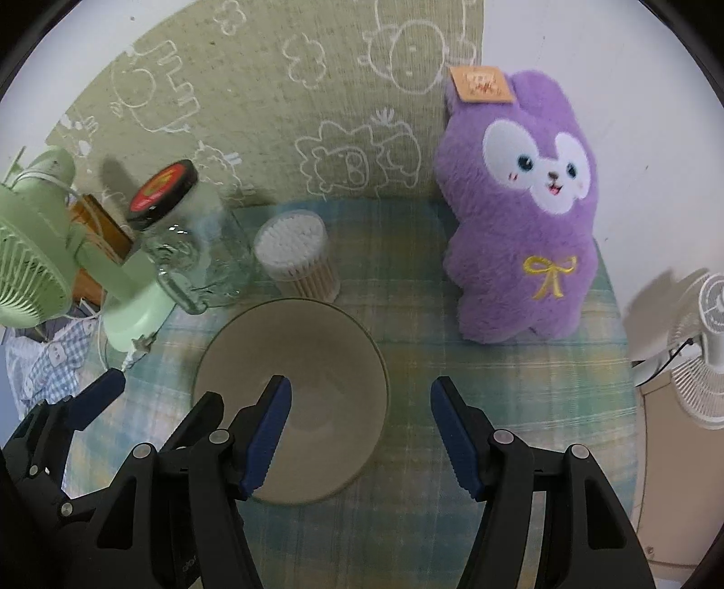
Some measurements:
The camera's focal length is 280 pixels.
(1) i need the depth for the beige bowl located at 316,344
In millimeters, please. Number only.
Solution: 175
(2) How far is the plaid-clothed table located at 407,520 from me, looking through this camera? In millimeters, please. Number only.
Solution: 157
(3) If I'm looking through this camera, how far away is pixel 438,456? In millimeters, please. Number only.
Solution: 178
(4) What depth does the camera see the olive-green fabric panel located at 271,113 at? In millimeters, please. Number only.
Solution: 205
(5) Pixel 426,228 — depth? In millimeters, please. Number only.
Solution: 271
(6) In terms of distance from the camera, by what margin does pixel 354,227 exceed pixel 270,508? In millimeters, please. Number only.
Solution: 117
